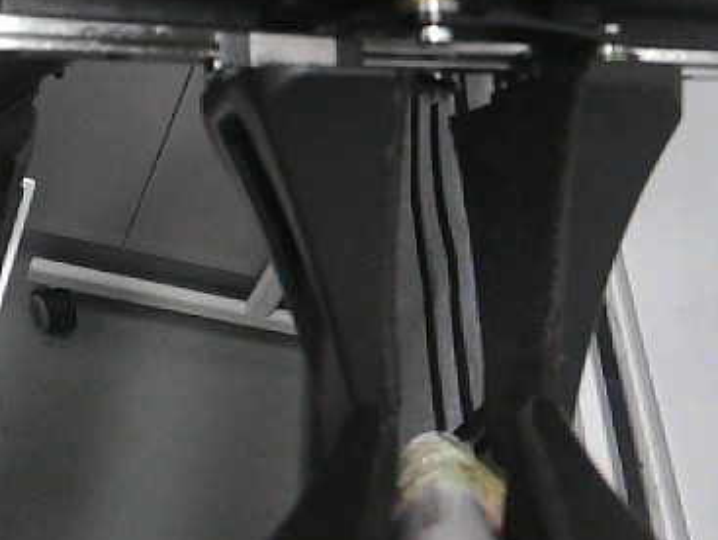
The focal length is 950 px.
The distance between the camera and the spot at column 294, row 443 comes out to 51.4 inches.
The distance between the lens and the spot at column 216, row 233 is 47.3 inches.
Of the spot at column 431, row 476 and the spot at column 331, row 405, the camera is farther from the spot at column 331, row 405.
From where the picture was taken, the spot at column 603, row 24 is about 5.8 inches away.
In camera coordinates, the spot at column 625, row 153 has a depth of 5.9 inches.
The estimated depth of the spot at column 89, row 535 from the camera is 45.3 inches.
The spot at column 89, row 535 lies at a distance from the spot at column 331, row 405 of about 42.6 inches.
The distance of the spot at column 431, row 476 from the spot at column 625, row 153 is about 2.7 inches.
